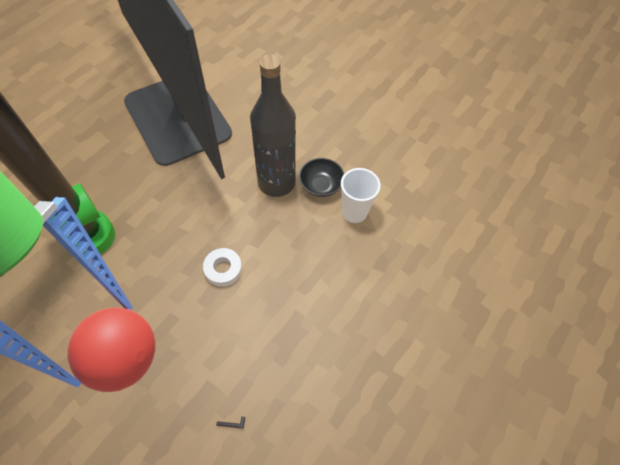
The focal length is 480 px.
Is the spot at (328, 80) farther from the camera than the bottle at (273, 132), or is it the other way around?
1) the spot at (328, 80) 2) the bottle at (273, 132)
1)
Is the cup at (359, 189) farther from the camera than the monitor at (183, 84), or is it the other way around?
1) the cup 2) the monitor
1)
Is the spot at (289, 124) farther from the camera than the spot at (333, 188), or is it the other way around?
1) the spot at (289, 124) 2) the spot at (333, 188)
2)
Is the spot at (282, 177) farther from the camera than the spot at (39, 89), or is it the other way around?
1) the spot at (282, 177) 2) the spot at (39, 89)
2)
What distance is the spot at (306, 239) from the camera at?
1) 77.7 in 2) 35.5 in
2)
Straight-line distance, the cup at (359, 189) to the monitor at (183, 84)?
1) 14.2 in 2) 7.4 in 3) 27.4 in 4) 3.8 in
1)
